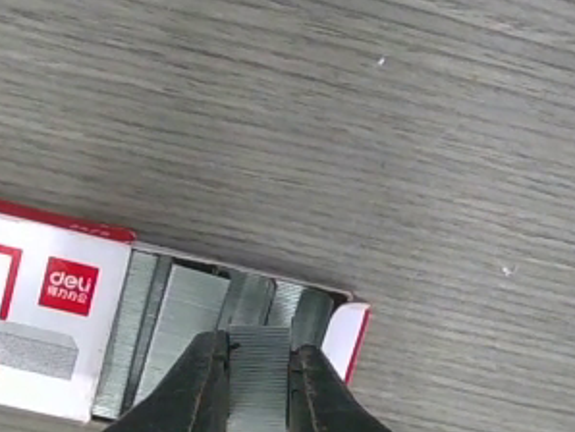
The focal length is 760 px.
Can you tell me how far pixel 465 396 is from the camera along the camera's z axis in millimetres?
169

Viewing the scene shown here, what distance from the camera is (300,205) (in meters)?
0.161

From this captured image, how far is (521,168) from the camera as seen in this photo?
16.5 centimetres

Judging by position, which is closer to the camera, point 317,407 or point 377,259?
point 317,407

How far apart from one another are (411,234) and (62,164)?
0.075 meters

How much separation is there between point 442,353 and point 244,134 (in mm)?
65

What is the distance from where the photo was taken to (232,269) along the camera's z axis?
154 millimetres

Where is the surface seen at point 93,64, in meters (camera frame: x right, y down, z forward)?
(-0.039, -0.030, 0.154)

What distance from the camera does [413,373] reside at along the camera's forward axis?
16.8 cm

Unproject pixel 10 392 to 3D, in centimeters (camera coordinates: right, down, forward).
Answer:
(-5.5, 3.5, 14.8)

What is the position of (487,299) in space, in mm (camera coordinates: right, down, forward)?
(44, 19, 167)

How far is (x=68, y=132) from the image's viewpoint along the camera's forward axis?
0.155 metres

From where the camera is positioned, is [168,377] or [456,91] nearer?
[168,377]

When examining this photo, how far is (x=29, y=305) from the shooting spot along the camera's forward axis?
14.6 cm

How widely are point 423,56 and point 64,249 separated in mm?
83

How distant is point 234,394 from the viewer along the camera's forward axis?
145 mm

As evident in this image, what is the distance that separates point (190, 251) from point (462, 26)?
7.4 centimetres

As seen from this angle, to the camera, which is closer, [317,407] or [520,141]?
[317,407]

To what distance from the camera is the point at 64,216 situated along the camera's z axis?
0.154 m

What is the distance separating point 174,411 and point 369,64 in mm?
88

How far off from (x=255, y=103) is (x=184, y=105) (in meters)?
0.015
